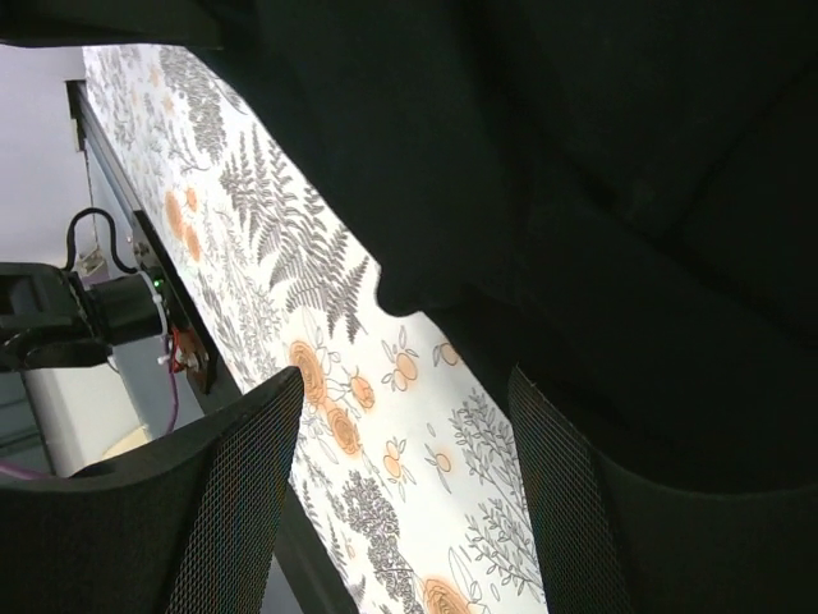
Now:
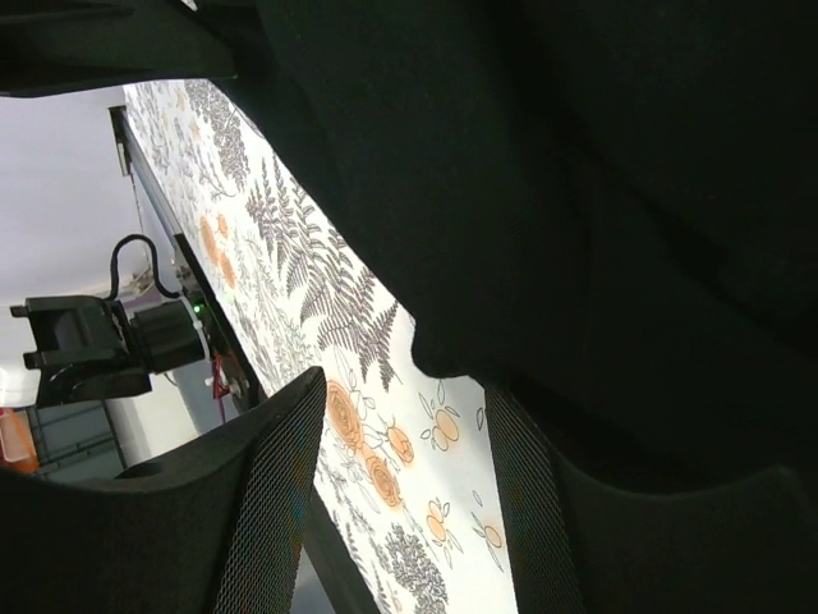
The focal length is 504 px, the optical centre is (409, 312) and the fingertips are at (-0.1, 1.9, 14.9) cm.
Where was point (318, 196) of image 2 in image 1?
[301, 164]
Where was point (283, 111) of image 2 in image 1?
[272, 88]
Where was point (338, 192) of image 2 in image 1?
[320, 160]
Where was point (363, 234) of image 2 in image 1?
[342, 197]
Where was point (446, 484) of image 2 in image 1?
[404, 422]
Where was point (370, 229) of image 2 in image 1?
[348, 191]
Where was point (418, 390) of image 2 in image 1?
[382, 338]
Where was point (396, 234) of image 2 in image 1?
[372, 196]
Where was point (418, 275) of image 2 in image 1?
[386, 229]
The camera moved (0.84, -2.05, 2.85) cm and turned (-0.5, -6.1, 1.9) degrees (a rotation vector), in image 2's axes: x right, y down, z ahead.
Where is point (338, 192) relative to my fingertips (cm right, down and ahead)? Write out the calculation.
In image 1: (320, 160)
Lens distortion: small
With the camera's turn undone = (320, 160) rotated by (0.5, 6.1, -1.9) degrees = (369, 159)
Parallax in y = 159 − 192 = -33 px
Pixels from centre = 159 − 312 = -153 px
Depth = (focal length × move down − pixels from centre × move ahead) / parallax = (504 × (-2.05) − (-153) × 2.85) / (-33) = (-1033.2 − (-436.05)) / (-33) = -597.15 / (-33) = 18.1 cm
Right of the camera = (x − centre x) × depth / focal length = (338 − 409) × 18.1 / 504 = -2.5 cm
Down from the camera = (y − centre y) × depth / focal length = (192 − 312) × 18.1 / 504 = -4.3 cm
Offset = (right, down, depth) − fingertips = (-2.5, -4.3, 18.1) − (-0.1, 1.9, 14.9) = (-2.4, -6.2, 3.2) cm
Would closing now pinch that exact spot? no
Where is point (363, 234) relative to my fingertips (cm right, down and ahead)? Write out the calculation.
In image 1: (342, 197)
Lens distortion: small
With the camera's turn undone = (342, 197) rotated by (0.5, 6.1, -1.9) degrees = (392, 195)
Parallax in y = 195 − 234 = -39 px
Pixels from centre = 195 − 312 = -117 px
Depth = (focal length × move down − pixels from centre × move ahead) / parallax = (504 × (-2.05) − (-117) × 2.85) / (-39) = (-1033.2 − (-333.45)) / (-39) = -699.75 / (-39) = 17.9 cm
Right of the camera = (x − centre x) × depth / focal length = (363 − 409) × 17.9 / 504 = -1.6 cm
Down from the camera = (y − centre y) × depth / focal length = (234 − 312) × 17.9 / 504 = -2.8 cm
Offset = (right, down, depth) − fingertips = (-1.6, -2.8, 17.9) − (-0.1, 1.9, 14.9) = (-1.5, -4.7, 3.0) cm
Would closing now pinch that exact spot? no
